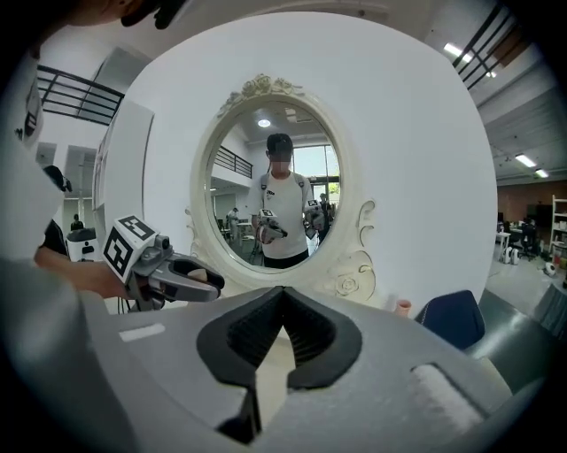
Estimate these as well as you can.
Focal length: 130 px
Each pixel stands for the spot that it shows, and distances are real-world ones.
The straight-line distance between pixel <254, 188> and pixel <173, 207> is 38.9 centimeters.
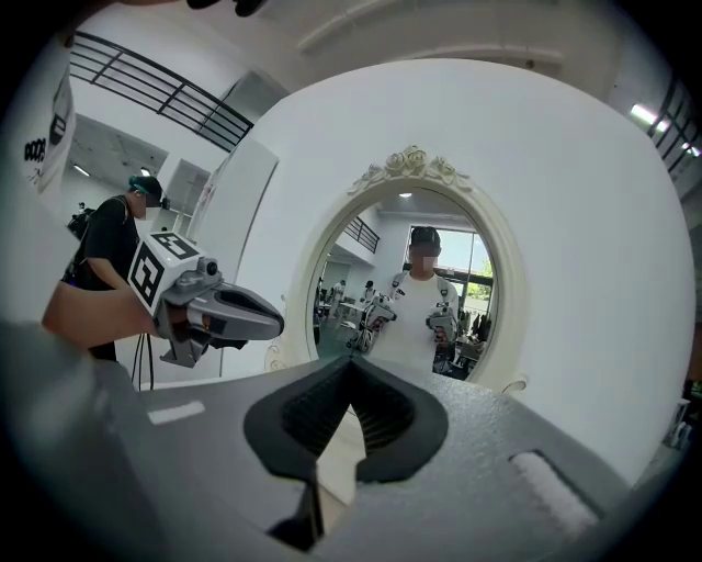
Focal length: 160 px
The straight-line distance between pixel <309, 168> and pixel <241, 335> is 66.8 centimeters.
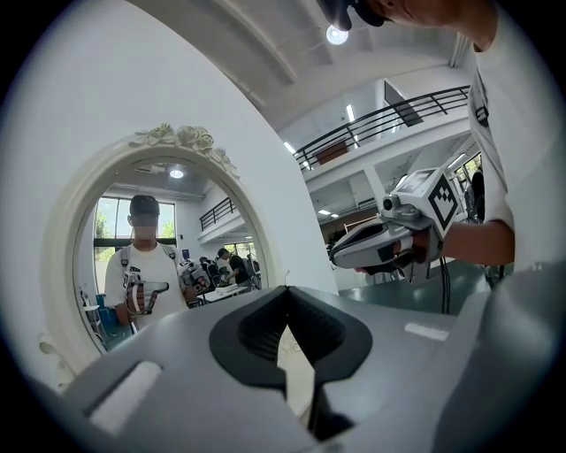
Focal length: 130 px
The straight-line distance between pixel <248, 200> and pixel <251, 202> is 1.0 centimeters.
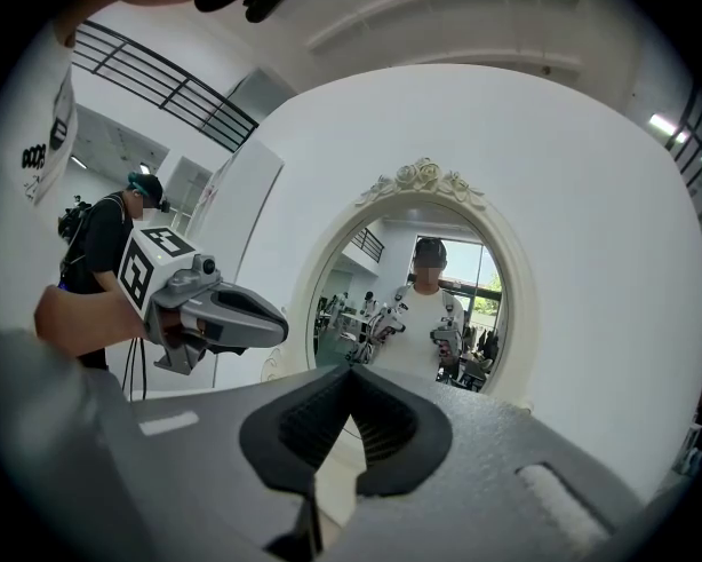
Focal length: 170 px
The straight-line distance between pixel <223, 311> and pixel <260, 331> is 4.2 centimeters.
